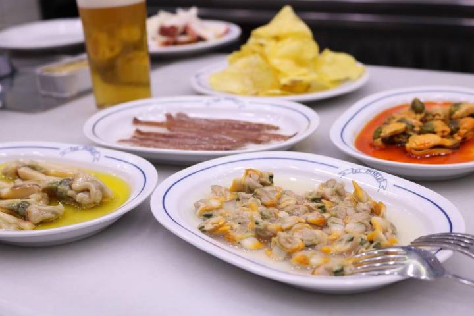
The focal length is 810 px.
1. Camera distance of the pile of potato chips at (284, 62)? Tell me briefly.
About 90.5 cm from the camera.
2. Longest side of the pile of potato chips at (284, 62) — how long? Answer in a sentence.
I'd put the pile of potato chips at (284, 62) at 17.4 cm.
